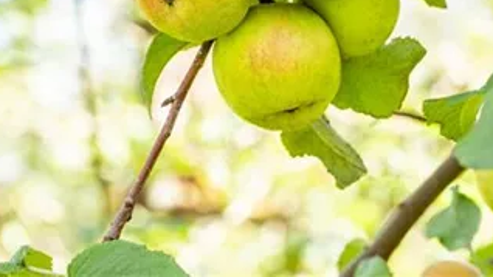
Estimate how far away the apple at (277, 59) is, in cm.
95.3
